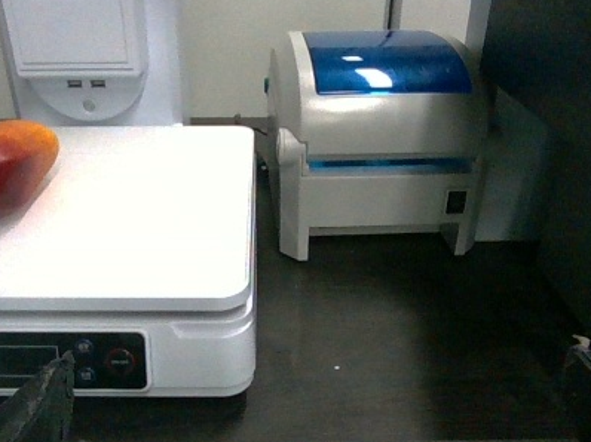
Q1. Say the depth of the white-and-blue printer at column 379, row 138. Measure in m.
A1. The distance from the camera to the white-and-blue printer at column 379, row 138 is 0.486 m.

Q2. Tell me how far into the scene the point at column 383, row 107 sits, measured from the camera. Measure in m.
A2. Relative to the camera, the point at column 383, row 107 sits at a depth of 0.480 m.

Q3. Is it the point at column 327, row 371 or the point at column 481, row 21 that's closer to the camera?
A3. In the comparison between the point at column 327, row 371 and the point at column 481, row 21, the closer to the camera is the point at column 327, row 371.

Q4. Camera-wise, the point at column 371, row 106 or the point at column 140, row 6, which is closer?
A4. Comparing the point at column 371, row 106 and the point at column 140, row 6, the smaller distance from the camera belongs to the point at column 371, row 106.

Q5. At what distance from the camera does the point at column 135, row 393 appear in m?
A5. The point at column 135, row 393 lies at roughly 0.349 m from the camera.

